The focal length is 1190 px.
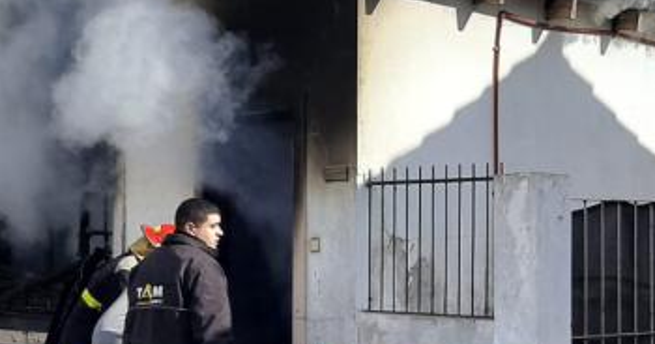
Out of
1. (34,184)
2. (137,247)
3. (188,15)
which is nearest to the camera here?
(137,247)

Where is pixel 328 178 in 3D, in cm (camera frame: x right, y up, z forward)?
(1, -4, 771)

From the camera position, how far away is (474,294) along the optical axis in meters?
7.34

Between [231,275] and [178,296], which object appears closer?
[178,296]

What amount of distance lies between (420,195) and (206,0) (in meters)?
2.41

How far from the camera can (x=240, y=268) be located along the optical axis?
28.8ft

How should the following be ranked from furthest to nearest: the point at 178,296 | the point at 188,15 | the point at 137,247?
the point at 188,15 → the point at 137,247 → the point at 178,296

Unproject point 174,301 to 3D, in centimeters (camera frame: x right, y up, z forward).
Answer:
(-75, -65, 598)

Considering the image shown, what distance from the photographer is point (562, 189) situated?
6558 millimetres

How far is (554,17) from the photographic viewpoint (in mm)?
9014

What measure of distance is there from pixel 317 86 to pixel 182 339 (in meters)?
2.43

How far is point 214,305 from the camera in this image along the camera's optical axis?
19.7 ft

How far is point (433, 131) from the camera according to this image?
8083 millimetres

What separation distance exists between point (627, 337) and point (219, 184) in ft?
10.3

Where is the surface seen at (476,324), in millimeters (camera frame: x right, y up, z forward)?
(850, -872, 6745)

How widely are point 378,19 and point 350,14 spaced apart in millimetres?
213

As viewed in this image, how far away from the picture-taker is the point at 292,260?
26.6ft

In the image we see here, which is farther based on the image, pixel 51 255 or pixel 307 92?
pixel 51 255

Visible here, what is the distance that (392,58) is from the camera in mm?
7839

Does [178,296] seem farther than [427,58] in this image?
No

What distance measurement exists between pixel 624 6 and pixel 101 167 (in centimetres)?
430

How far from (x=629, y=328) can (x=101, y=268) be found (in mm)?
3277

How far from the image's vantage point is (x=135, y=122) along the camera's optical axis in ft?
27.9
